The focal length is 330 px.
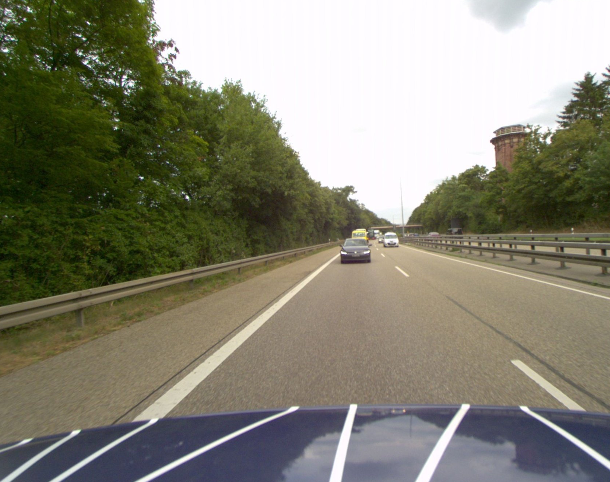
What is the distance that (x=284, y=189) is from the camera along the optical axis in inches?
916

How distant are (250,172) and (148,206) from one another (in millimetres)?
6131

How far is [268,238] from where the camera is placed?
28261mm

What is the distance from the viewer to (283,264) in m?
20.5

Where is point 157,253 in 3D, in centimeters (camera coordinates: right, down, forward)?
(-552, 48, 1382)

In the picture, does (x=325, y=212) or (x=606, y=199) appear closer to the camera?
(x=606, y=199)

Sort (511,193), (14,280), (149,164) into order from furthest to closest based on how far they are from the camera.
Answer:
(511,193) > (149,164) > (14,280)

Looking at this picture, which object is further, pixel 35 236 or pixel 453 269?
pixel 453 269

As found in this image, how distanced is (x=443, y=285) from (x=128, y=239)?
33.5 ft

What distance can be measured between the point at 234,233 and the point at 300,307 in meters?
13.6

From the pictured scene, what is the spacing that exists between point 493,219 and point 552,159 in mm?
30829

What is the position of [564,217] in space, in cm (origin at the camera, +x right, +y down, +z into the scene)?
(3113, -280, 3550)

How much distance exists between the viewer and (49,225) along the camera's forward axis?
982 cm

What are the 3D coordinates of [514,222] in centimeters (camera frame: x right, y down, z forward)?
(3397, -291, 4905)

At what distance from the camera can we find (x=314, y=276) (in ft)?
45.8

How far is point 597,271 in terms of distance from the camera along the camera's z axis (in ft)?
30.7

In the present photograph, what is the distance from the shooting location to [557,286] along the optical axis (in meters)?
8.33

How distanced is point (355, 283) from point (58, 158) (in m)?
9.14

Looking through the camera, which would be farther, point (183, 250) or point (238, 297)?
point (183, 250)

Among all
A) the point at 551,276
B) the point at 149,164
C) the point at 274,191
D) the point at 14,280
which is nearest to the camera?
the point at 14,280

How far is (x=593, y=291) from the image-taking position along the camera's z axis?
757cm

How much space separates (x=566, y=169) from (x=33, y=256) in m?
42.4

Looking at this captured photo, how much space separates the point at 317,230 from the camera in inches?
2269
